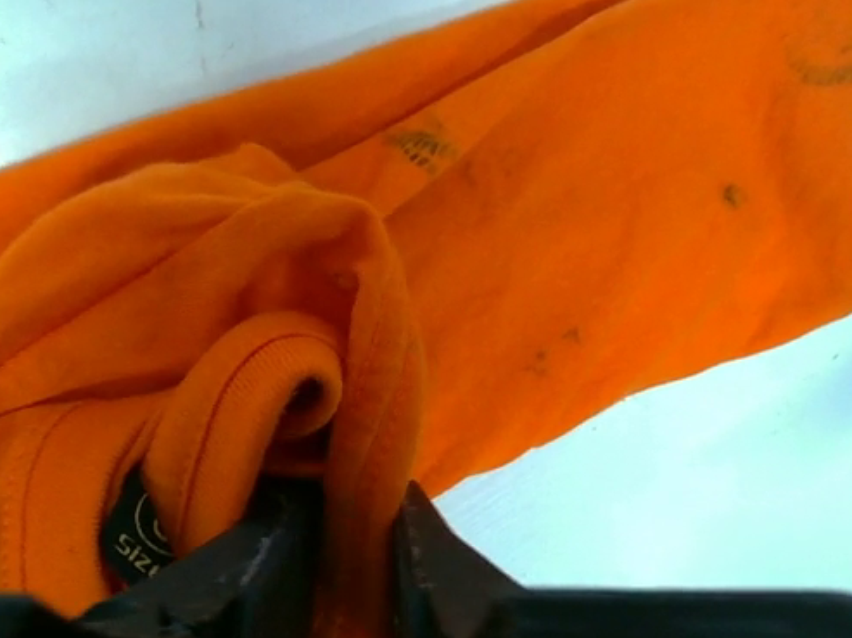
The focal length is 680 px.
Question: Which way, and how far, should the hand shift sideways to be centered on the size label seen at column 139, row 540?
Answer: It's 0.036 meters left.

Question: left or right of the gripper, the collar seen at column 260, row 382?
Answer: That's left.

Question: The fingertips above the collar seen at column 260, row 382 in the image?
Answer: No.

